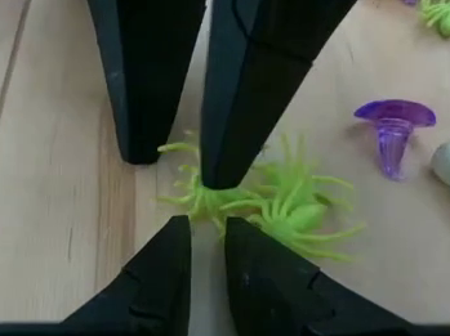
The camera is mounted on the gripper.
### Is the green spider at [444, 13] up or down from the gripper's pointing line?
up

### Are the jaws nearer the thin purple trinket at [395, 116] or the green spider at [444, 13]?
the thin purple trinket

